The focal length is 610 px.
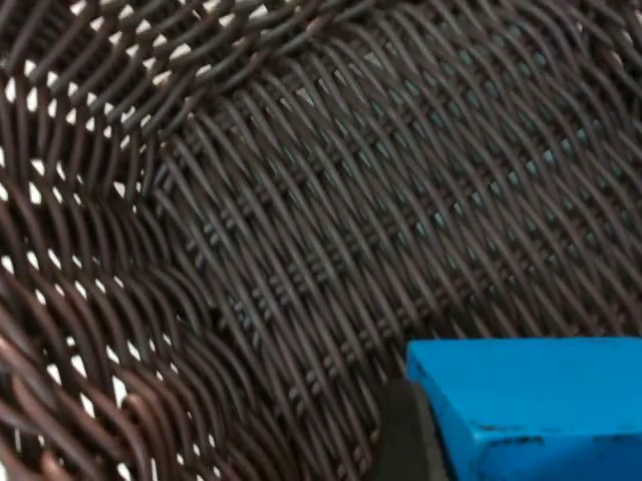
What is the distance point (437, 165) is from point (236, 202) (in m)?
0.053

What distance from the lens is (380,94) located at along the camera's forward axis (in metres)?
0.164

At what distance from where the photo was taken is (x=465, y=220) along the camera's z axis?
15.7cm

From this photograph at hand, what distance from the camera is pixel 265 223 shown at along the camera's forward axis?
6.17 inches

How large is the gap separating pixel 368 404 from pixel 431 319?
0.026 m

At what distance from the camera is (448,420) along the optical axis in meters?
0.092

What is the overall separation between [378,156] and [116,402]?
0.291 ft

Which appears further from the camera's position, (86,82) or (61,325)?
(86,82)

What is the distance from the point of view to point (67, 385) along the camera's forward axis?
0.365ft

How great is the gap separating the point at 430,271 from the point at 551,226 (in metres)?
0.033

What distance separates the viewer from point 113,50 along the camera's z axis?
0.487 feet

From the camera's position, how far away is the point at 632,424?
85mm

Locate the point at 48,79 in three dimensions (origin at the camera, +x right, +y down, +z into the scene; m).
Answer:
(-0.062, -0.041, 0.141)

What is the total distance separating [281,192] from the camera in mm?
160

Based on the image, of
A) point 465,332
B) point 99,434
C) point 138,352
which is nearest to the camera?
point 99,434

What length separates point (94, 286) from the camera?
0.427ft

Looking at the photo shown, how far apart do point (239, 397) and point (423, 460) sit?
6.9 centimetres

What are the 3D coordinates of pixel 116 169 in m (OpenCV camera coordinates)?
(-0.051, -0.022, 0.155)

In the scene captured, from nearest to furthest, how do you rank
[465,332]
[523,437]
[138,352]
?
[523,437]
[138,352]
[465,332]

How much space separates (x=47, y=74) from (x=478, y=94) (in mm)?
106

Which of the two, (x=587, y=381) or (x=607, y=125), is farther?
(x=607, y=125)

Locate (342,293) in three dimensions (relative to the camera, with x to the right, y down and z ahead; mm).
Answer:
(6, 9, 153)

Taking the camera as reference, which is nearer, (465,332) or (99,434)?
(99,434)
